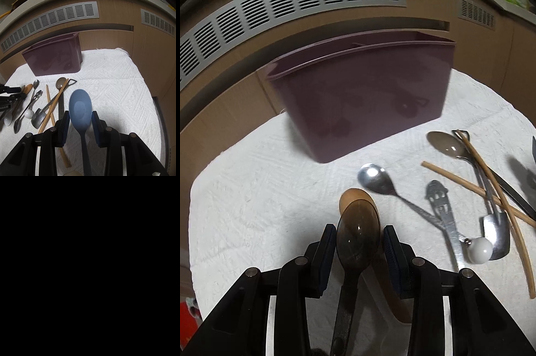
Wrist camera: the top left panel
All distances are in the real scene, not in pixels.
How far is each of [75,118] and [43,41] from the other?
0.924 ft

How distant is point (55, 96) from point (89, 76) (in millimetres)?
101

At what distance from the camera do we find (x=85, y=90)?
0.188 metres

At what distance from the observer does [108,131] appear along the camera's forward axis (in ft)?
0.239

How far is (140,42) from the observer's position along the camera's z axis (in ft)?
0.983

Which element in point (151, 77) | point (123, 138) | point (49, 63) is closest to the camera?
point (123, 138)

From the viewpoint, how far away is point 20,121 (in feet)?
0.466

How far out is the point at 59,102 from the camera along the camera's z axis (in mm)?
173

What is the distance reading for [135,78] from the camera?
19.3 centimetres

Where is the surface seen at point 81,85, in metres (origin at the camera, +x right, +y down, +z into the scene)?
(-0.015, -0.005, 0.200)

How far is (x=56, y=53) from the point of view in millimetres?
194

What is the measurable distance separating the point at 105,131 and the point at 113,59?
0.837ft

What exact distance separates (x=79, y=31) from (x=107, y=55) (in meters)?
0.154

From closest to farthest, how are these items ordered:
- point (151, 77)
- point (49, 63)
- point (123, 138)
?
point (123, 138) < point (49, 63) < point (151, 77)

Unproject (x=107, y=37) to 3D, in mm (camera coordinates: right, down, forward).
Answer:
(87, -219, 304)

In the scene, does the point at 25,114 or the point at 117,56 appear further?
the point at 117,56

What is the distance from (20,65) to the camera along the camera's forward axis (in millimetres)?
383

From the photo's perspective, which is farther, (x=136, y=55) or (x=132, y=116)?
(x=136, y=55)

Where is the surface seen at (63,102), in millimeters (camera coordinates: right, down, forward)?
(-53, 31, 172)

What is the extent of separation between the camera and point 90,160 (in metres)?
0.092

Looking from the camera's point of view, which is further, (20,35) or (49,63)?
(20,35)

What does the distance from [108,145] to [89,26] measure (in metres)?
0.376

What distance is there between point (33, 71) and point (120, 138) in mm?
309
